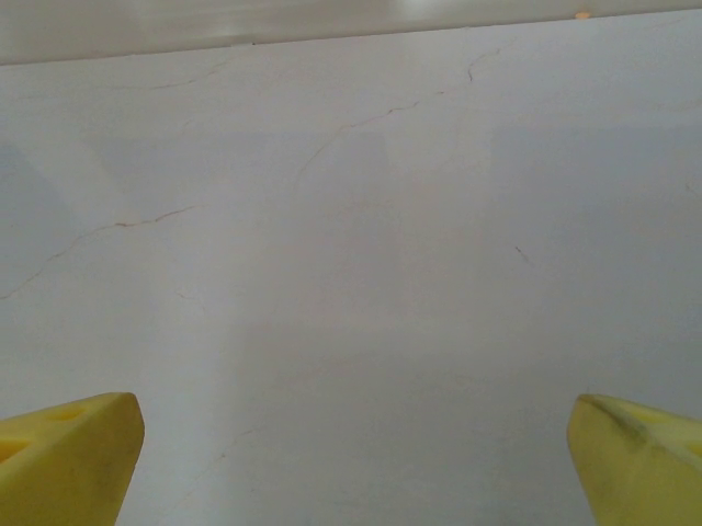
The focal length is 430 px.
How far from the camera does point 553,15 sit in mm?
358

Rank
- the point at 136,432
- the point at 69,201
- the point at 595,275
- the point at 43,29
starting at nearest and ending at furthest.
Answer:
the point at 136,432
the point at 595,275
the point at 69,201
the point at 43,29

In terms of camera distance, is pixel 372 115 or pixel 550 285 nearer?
pixel 550 285

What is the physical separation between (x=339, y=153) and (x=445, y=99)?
0.290 ft

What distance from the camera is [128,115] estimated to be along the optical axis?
0.35 m

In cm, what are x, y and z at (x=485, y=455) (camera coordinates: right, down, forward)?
(4.8, 6.8, 15.2)

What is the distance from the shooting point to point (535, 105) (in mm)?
278

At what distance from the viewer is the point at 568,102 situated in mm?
275

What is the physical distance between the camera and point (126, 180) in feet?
0.95

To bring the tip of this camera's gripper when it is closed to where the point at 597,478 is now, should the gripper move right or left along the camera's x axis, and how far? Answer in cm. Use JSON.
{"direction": "right", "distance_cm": 4.8}

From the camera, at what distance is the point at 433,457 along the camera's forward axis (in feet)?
0.51

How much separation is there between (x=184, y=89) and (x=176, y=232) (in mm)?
176

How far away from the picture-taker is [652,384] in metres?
0.16

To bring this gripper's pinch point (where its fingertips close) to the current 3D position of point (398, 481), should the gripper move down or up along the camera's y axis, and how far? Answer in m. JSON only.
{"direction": "down", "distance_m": 0.043}

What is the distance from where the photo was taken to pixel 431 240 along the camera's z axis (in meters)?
0.22

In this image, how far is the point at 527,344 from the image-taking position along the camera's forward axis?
0.18m

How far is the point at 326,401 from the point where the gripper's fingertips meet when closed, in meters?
0.08

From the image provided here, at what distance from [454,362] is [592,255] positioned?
0.09m

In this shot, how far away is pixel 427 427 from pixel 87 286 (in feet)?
0.63

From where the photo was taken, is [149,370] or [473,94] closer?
[149,370]

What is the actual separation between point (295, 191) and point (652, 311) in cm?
18.8

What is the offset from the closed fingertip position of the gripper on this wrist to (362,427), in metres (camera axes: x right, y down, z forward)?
(0.004, 0.030, 0.071)

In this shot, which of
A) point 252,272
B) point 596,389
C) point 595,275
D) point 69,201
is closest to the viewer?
point 596,389

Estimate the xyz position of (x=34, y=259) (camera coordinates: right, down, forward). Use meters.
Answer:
(-0.187, -0.002, 0.254)

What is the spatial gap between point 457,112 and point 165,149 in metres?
0.21

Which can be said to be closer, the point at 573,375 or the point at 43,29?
the point at 573,375

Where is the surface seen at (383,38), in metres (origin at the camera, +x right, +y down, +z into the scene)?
(0.030, -0.193, 0.369)
